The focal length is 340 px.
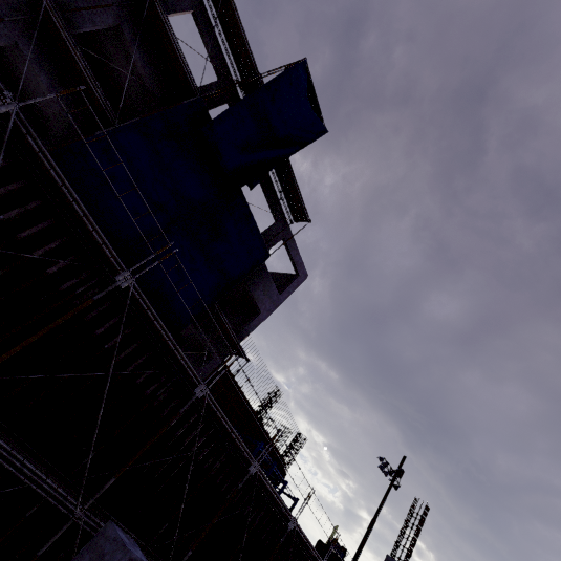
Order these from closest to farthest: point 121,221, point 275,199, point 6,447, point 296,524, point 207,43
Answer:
point 6,447 → point 121,221 → point 296,524 → point 207,43 → point 275,199

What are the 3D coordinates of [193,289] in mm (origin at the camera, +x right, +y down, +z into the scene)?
(-3888, 403, 14889)

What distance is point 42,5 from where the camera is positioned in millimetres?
10526

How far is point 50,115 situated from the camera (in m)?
14.3

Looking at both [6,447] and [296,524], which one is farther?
[296,524]

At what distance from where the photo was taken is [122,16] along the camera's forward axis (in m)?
13.7

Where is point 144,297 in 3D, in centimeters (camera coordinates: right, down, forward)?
(-344, 41, 843)

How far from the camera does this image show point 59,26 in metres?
10.9

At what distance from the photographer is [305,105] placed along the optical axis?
18.7m

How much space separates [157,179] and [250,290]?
8307mm

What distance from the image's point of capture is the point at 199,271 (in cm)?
1508

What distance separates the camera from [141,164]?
12.9 meters

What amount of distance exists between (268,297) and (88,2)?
15345mm

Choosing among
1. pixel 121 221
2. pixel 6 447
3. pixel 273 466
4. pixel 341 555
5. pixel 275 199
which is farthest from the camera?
pixel 341 555

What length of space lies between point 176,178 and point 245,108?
5.01m

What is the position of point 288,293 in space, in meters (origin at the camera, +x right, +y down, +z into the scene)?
(0.51, 0.80, 21.87)

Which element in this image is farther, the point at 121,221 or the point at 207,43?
the point at 207,43

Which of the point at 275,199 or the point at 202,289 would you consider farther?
the point at 275,199

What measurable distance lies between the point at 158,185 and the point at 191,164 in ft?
5.94

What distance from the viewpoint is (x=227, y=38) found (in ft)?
55.0

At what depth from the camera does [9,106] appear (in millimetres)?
6350

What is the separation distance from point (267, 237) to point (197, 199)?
20.6 ft

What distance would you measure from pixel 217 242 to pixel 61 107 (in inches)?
299
